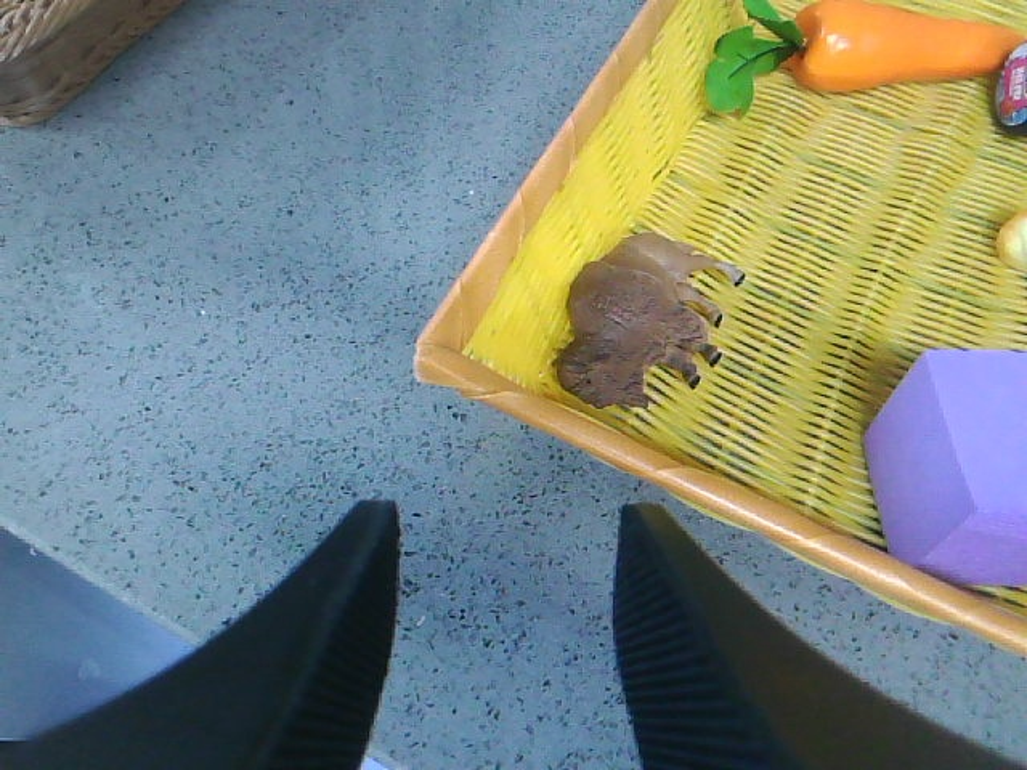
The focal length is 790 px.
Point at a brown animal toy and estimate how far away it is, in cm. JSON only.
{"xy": [639, 316], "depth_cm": 29.1}
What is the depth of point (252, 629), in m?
0.078
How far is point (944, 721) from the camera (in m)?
0.268
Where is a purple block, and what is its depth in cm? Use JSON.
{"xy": [947, 441], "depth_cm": 24.8}
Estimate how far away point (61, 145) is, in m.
0.373
